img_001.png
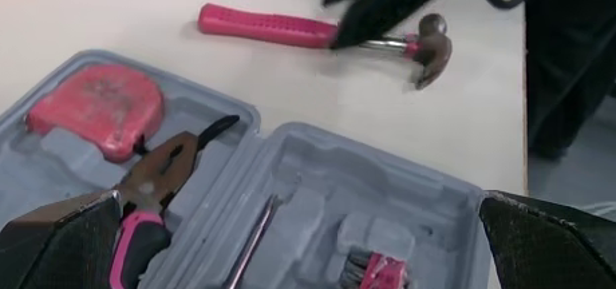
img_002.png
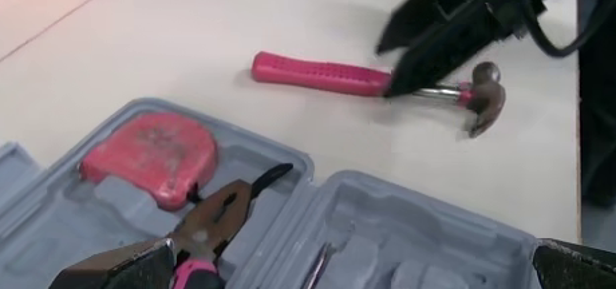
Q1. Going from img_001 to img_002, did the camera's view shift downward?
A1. no

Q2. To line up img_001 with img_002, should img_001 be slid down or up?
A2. down

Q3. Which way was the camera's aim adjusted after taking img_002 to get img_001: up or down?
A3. down

